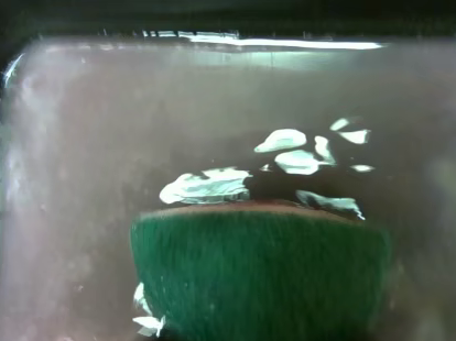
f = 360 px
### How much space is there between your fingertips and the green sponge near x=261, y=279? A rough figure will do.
3 cm

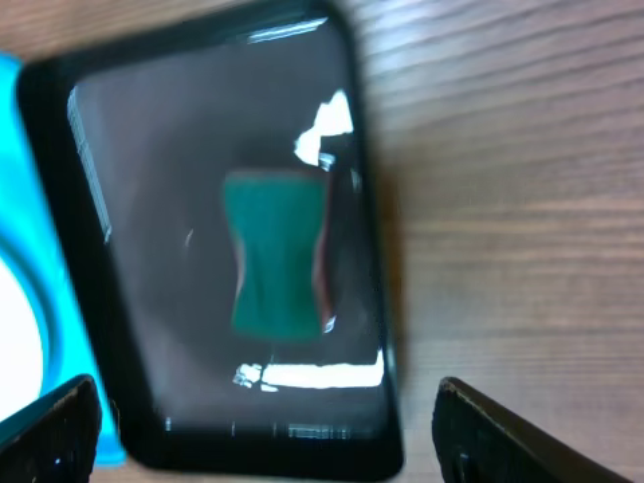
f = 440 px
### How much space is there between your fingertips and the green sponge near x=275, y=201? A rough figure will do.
15 cm

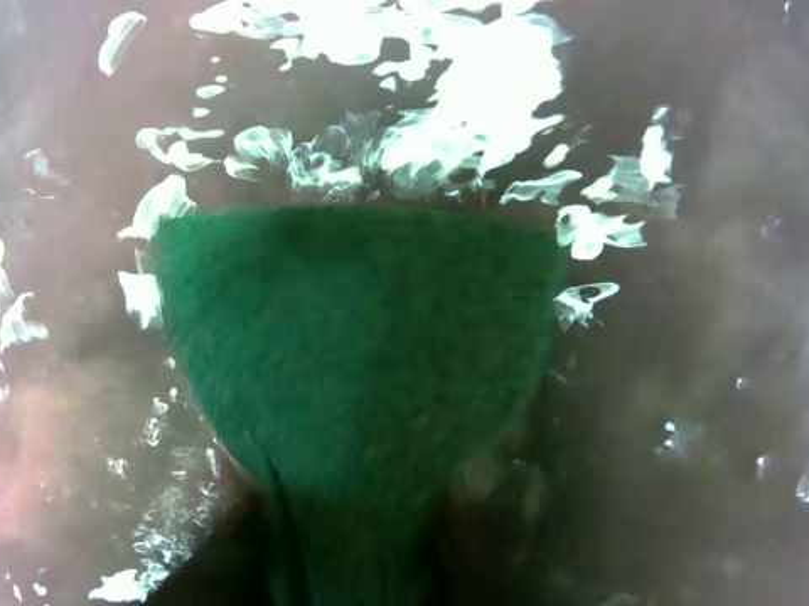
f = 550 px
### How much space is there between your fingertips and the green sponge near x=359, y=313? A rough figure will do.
3 cm

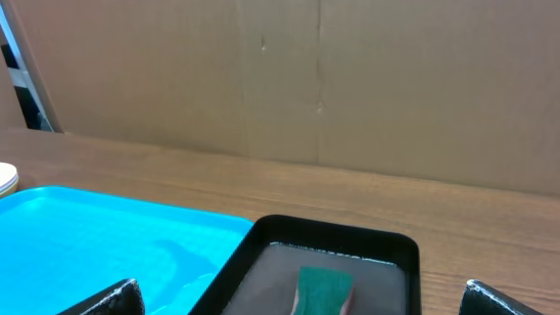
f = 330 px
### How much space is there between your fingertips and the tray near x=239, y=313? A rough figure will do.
25 cm

